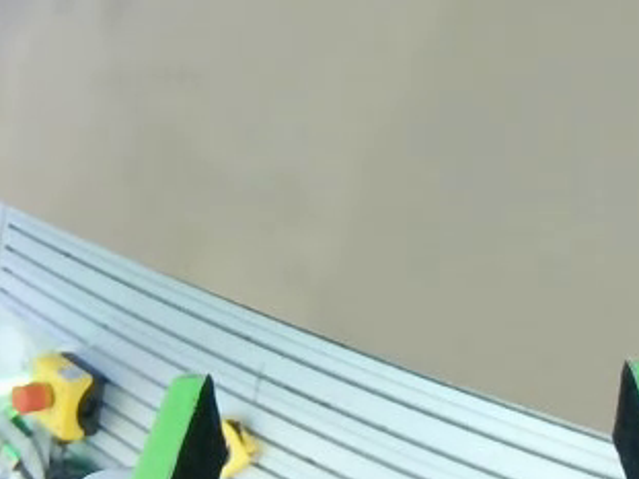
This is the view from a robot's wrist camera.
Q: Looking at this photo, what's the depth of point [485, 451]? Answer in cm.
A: Point [485, 451] sits about 59.7 cm away.
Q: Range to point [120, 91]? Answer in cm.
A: Point [120, 91] sits about 64.3 cm away.
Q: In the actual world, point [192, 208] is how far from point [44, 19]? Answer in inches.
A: I'd say 11.7 in.
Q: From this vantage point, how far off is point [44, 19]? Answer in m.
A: 0.713 m, roughly.
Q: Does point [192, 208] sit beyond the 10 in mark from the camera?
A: yep
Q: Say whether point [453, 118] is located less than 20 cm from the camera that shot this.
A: nope
